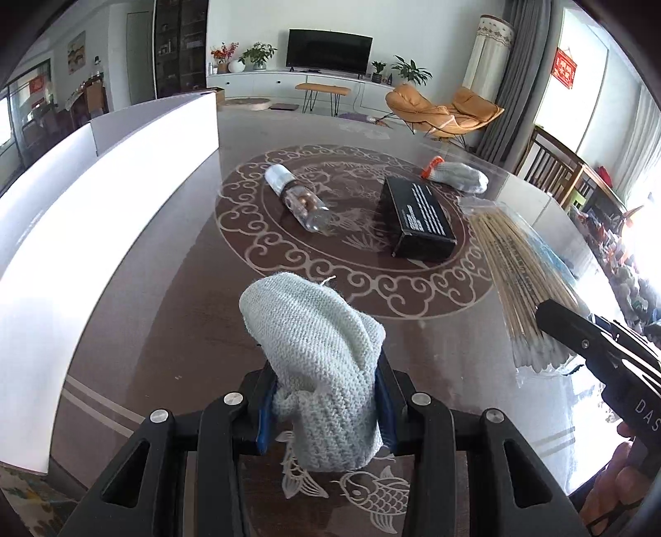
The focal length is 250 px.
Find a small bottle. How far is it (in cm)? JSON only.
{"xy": [310, 211], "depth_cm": 21.8}
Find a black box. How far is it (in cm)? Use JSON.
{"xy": [421, 234], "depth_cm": 21.0}
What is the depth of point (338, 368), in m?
0.088
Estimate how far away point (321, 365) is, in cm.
8.7
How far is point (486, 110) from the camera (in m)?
1.312
